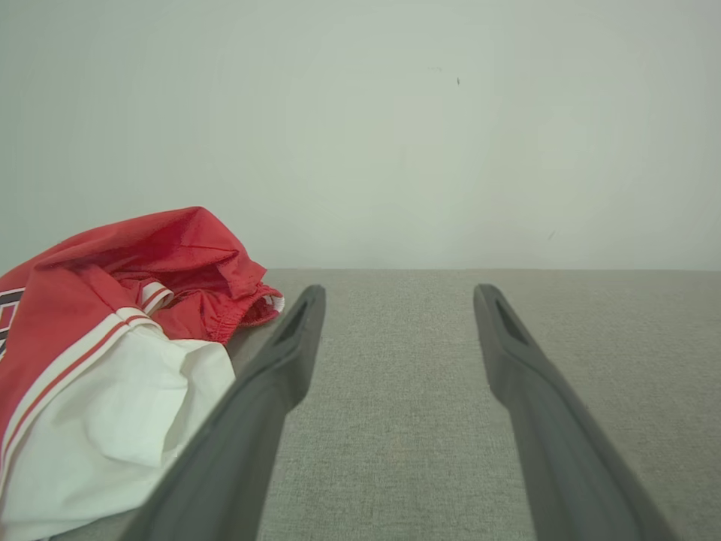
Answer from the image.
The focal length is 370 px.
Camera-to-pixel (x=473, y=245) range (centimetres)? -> approximately 64.9 cm
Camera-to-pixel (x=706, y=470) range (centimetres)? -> approximately 19.7 cm
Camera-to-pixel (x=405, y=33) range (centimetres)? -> approximately 54.1 cm
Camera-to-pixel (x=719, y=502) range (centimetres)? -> approximately 18.1 cm
